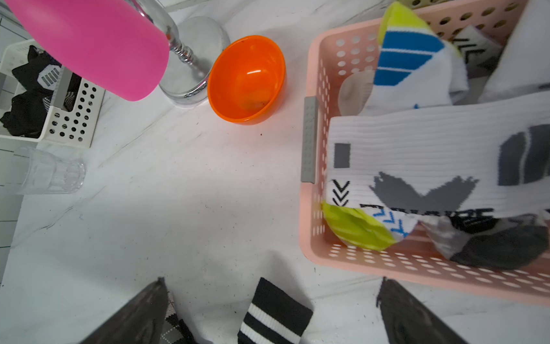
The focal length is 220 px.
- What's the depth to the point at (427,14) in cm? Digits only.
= 19
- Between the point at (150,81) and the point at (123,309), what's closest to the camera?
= point at (123,309)
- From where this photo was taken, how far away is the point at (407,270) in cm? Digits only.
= 17
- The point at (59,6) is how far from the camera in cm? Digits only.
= 16
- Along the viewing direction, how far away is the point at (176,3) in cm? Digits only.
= 47
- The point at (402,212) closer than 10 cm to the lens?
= No.
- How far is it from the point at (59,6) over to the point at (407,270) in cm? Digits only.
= 33
